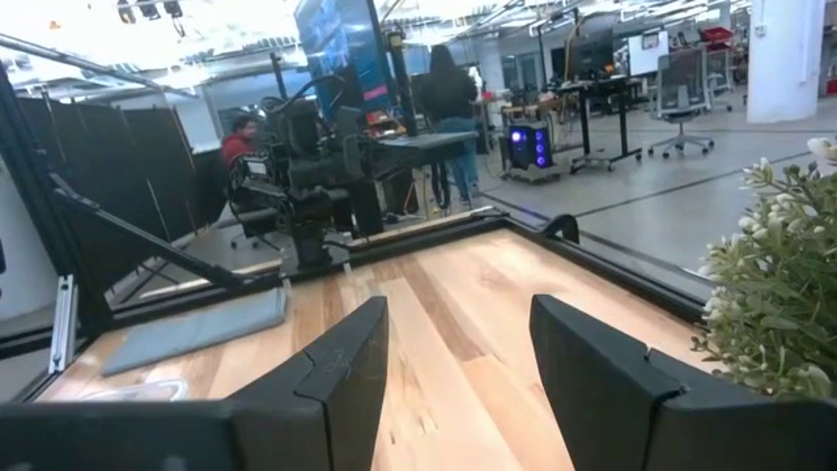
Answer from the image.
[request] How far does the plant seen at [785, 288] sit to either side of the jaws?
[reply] right: 12.6 cm
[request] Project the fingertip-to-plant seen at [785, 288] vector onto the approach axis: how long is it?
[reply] 4.5 cm
